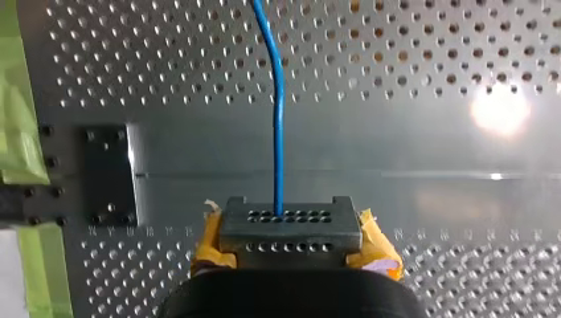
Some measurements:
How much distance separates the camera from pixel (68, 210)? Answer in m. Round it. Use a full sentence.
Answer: Pixel (68, 210) appears at a camera distance of 0.40m.
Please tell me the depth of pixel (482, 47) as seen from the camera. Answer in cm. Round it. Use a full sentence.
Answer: The distance between the lens and pixel (482, 47) is 33cm.
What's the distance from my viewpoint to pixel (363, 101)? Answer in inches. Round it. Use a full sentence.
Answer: Seen from the camera, pixel (363, 101) lies at a depth of 14in.
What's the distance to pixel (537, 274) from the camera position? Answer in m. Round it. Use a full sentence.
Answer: The camera sees pixel (537, 274) at a depth of 0.36m.
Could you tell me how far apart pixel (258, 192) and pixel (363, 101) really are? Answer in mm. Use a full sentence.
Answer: The distance of pixel (258, 192) from pixel (363, 101) is about 126mm.
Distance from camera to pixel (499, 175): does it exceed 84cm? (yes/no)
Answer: No.
